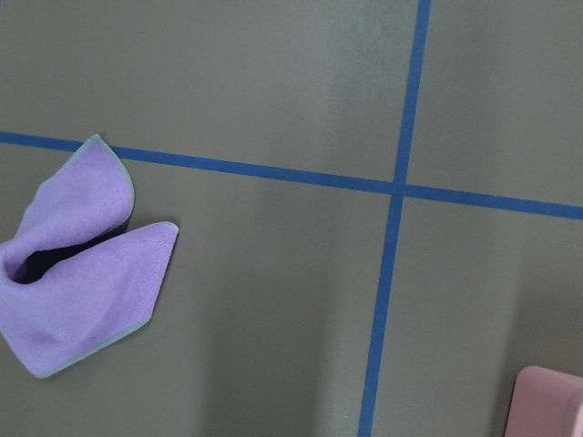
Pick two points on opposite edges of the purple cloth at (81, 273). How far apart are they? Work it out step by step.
Actual size ≈ 14.0 cm
Endpoints: (27, 209), (131, 331)
Size in pixels = √((131 - 27)² + (331 - 209)²) = 160 px
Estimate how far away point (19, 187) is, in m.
0.376
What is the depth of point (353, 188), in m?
0.341
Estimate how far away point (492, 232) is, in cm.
32.5
